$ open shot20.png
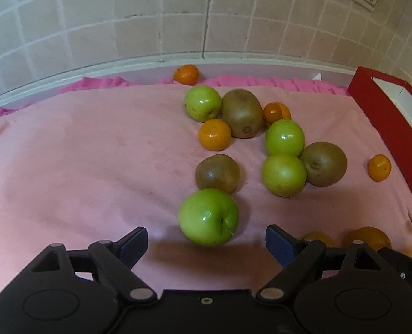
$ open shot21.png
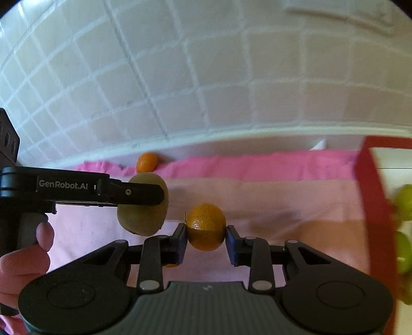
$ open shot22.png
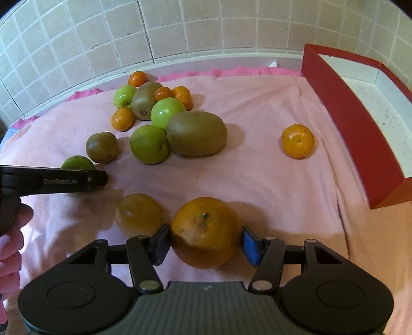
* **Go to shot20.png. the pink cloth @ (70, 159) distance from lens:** 8.1 inches
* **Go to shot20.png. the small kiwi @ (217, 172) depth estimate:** 7.6 inches
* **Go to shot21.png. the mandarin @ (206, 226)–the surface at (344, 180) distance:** 8.6 inches
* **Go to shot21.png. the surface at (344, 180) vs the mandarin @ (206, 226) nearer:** the mandarin @ (206, 226)
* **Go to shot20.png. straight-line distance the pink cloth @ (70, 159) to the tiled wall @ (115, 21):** 8.7 inches
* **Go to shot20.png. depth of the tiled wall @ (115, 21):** 10.3 inches
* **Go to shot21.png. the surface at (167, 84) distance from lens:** 9.5 inches
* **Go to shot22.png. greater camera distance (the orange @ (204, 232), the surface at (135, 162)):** the surface at (135, 162)
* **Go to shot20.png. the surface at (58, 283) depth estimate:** 2.1 inches
